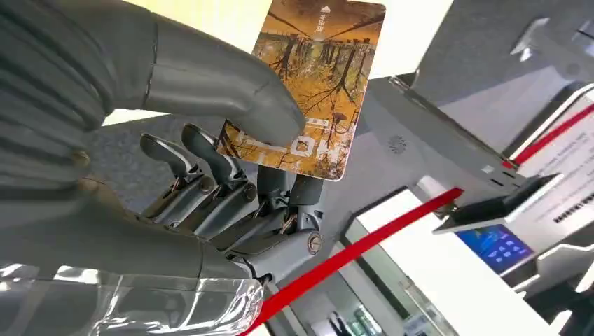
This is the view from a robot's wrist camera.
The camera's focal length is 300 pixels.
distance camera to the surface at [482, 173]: 120.4 cm
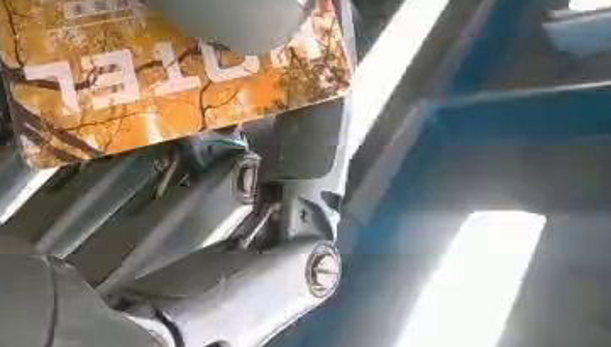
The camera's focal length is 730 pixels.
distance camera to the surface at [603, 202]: 221.5 cm
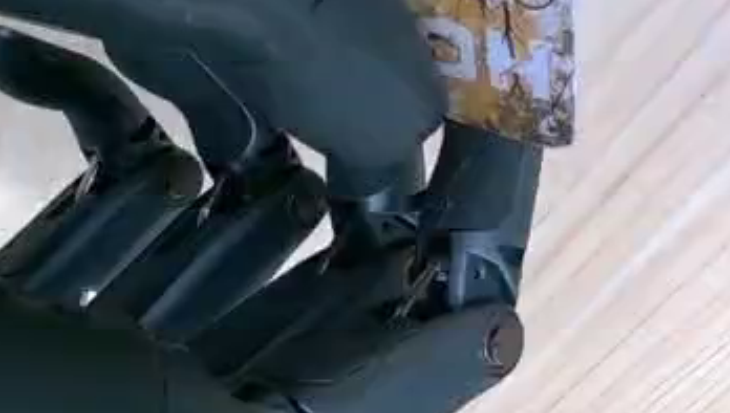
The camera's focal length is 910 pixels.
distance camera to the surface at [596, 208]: 18.5 cm
